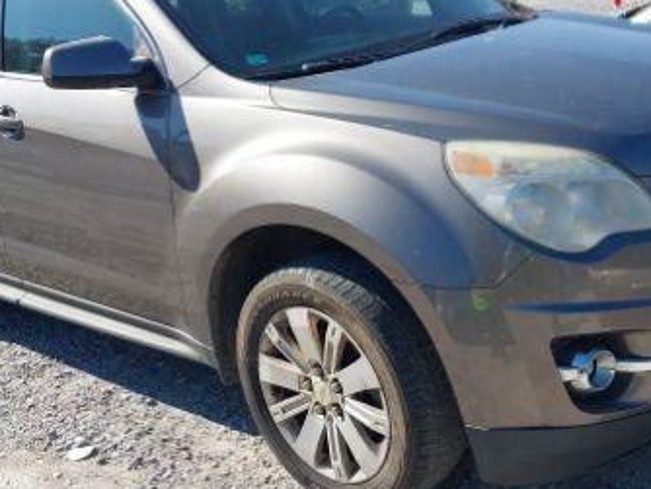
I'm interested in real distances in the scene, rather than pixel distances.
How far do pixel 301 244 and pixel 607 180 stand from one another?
1.03 metres

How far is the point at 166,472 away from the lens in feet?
12.2

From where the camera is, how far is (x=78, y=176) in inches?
149

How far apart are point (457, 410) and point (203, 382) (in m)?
1.69

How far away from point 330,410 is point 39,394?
182 cm

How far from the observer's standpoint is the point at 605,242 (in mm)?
2683

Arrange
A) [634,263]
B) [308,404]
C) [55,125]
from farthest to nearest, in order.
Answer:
[55,125] → [308,404] → [634,263]

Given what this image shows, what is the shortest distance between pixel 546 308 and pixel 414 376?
43 cm

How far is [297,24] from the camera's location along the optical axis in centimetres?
372

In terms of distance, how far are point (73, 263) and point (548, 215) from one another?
78.6 inches

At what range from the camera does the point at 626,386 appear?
9.09 ft

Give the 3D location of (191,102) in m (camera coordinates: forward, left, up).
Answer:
(3.38, 0.42, 0.45)

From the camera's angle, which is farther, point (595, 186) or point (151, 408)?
point (151, 408)

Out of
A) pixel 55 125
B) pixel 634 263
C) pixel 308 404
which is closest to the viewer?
pixel 634 263

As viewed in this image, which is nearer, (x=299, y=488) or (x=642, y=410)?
(x=642, y=410)

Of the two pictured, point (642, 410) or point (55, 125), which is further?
point (55, 125)

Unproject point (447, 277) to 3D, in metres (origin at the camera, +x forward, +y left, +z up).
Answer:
(2.74, -0.31, -0.09)

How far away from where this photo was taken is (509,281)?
2.68m

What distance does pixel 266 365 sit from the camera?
3321 millimetres

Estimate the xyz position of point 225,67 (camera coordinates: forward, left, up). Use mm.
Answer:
(3408, 321, 568)

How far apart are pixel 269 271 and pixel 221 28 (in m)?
0.85

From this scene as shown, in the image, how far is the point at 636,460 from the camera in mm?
3401

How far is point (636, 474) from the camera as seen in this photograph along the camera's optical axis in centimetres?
333
